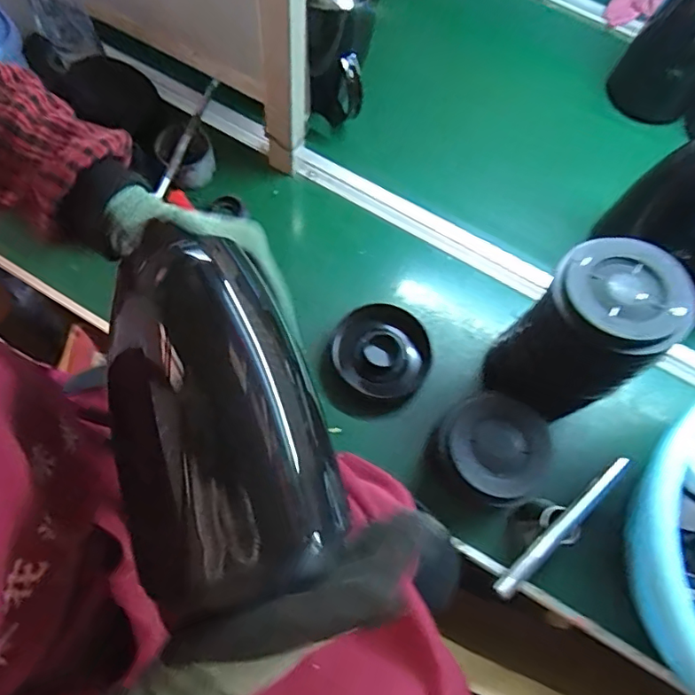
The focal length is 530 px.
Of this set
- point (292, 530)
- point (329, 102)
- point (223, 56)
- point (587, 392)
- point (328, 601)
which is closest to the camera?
point (328, 601)

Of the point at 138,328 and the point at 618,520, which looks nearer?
the point at 138,328

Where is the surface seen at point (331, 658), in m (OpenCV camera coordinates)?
(-0.015, 0.275, 0.462)

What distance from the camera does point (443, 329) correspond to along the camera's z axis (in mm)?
687

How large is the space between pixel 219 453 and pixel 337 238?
470 millimetres

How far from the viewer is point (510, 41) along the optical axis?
37.51 inches

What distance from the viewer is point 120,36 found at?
0.785 meters

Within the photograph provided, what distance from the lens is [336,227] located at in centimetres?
72.9

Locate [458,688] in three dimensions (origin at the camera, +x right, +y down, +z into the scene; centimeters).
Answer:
(9.4, 29.0, 44.9)

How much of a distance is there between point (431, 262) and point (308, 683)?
512 millimetres

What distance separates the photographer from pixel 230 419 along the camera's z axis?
309 mm

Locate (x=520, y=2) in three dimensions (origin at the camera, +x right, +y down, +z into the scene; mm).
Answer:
(298, -596, 931)

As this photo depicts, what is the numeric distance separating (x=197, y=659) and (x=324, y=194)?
2.039 feet

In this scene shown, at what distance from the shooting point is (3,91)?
0.345 meters

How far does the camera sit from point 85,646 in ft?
1.336

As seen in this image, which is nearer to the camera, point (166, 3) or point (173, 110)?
point (166, 3)

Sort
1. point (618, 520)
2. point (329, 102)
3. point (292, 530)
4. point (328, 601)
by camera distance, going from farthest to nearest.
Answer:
1. point (329, 102)
2. point (618, 520)
3. point (292, 530)
4. point (328, 601)

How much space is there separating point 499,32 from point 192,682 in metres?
1.057

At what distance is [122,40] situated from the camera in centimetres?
79.0

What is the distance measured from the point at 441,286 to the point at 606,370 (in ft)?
0.837

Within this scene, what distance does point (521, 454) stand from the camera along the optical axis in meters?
0.576

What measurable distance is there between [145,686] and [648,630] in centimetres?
50.7
